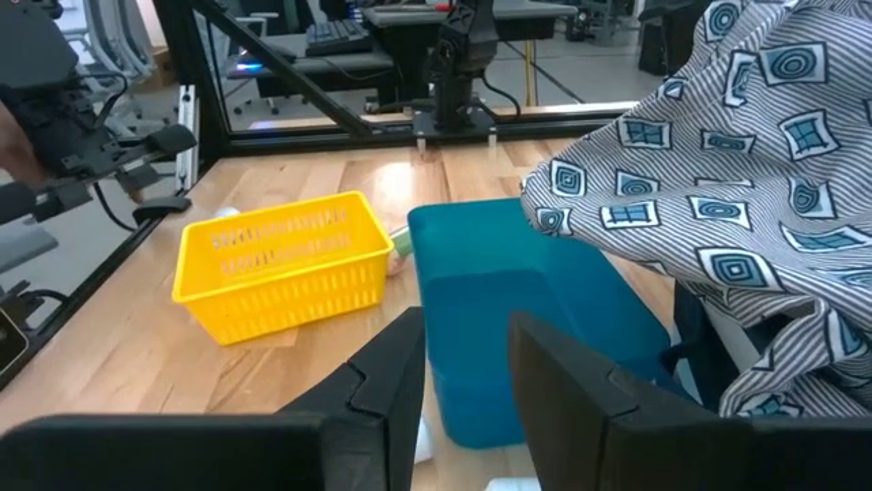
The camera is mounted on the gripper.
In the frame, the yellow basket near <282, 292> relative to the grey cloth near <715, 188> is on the left.
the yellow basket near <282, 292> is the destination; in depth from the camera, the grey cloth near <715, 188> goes farther
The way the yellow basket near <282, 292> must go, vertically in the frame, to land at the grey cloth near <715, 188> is up.
